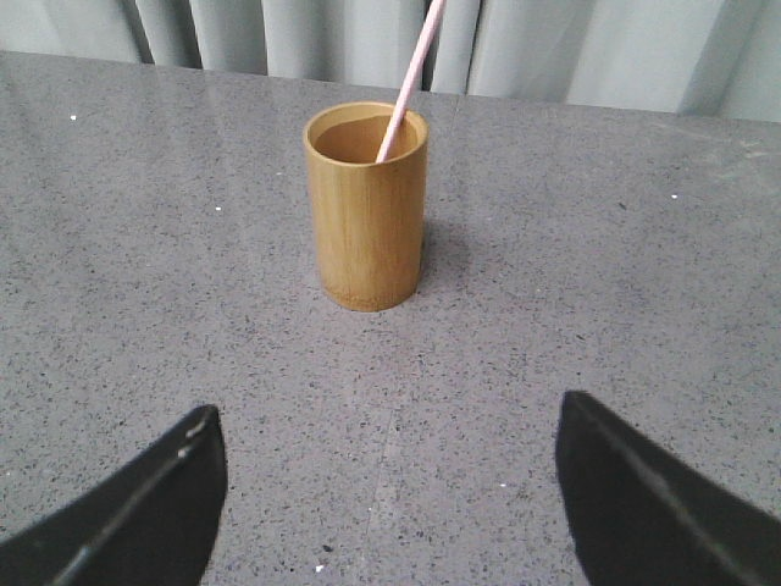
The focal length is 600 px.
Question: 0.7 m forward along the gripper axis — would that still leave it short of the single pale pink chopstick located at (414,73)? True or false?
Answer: False.

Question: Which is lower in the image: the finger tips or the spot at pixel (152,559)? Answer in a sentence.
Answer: The spot at pixel (152,559) is lower in the image.

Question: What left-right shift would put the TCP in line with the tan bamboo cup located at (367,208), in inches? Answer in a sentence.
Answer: The sideways correction needed to align the end effector with the tan bamboo cup located at (367,208) is 0.7 in to the left.

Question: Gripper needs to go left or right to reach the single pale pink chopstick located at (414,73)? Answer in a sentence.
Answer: The side of the gripper that the single pale pink chopstick located at (414,73) is on is the right.

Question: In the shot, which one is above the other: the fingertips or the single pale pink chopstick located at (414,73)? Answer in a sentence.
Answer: The single pale pink chopstick located at (414,73) appears above the fingertips in the shot.

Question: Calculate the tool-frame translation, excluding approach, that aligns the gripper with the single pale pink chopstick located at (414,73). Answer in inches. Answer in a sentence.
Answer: To line the gripper up with the single pale pink chopstick located at (414,73) in its own frame, it should move 0.5 in to the right and 2.3 in up.

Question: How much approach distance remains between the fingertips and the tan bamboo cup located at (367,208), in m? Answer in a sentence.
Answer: Ignoring sideways offset, the tan bamboo cup located at (367,208) is ahead of the fingertips along the gripper's pointing direction by 0.270 m.

